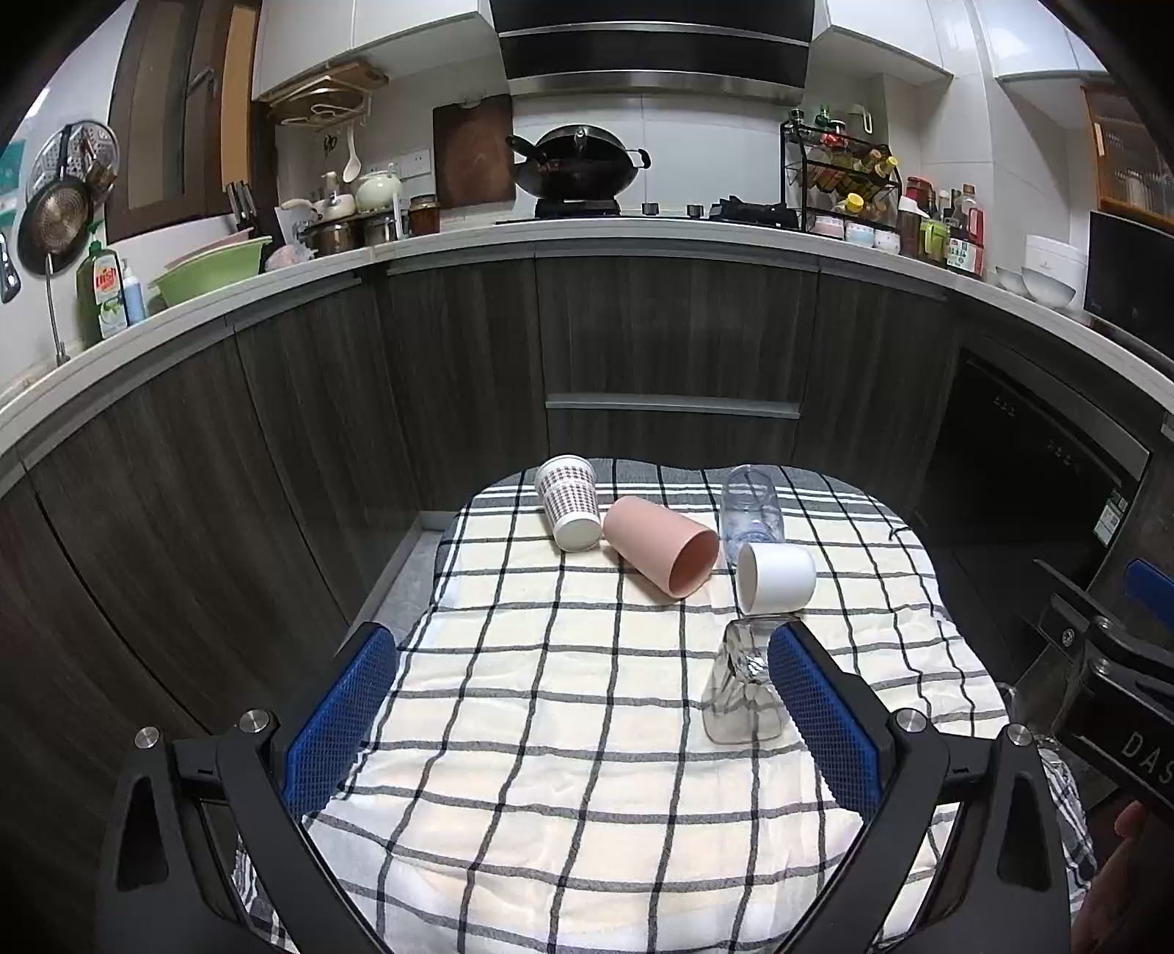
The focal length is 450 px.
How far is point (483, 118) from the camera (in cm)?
104.0
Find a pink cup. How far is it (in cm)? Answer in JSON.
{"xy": [670, 548], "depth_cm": 40.1}
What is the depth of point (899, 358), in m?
0.828
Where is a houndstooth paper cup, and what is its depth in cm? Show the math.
Location: (564, 481)
Edges: (561, 455), (574, 550)
Span in pixels = sqrt((574 - 561)^2 + (550 - 455)^2) = 96 px
Real span: about 11.3 cm
Distance from the camera = focal length * real span / span in pixels = 450 * 11.3 / 96 = 53.0 cm
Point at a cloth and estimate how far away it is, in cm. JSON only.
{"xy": [540, 789], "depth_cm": 27.4}
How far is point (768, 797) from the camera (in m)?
0.254
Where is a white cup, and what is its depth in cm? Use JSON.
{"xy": [776, 574], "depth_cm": 37.3}
